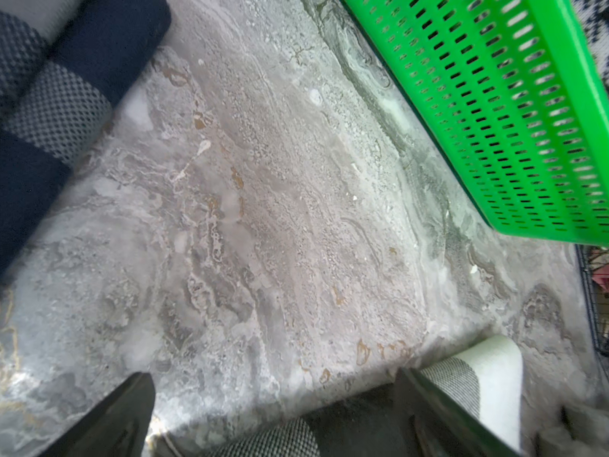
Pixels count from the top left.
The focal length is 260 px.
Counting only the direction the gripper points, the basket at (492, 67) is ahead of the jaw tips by 114 millimetres.
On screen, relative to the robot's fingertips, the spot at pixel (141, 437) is lower.
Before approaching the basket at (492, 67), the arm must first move 129 millimetres to the right and 101 millimetres up.
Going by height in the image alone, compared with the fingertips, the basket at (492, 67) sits higher.
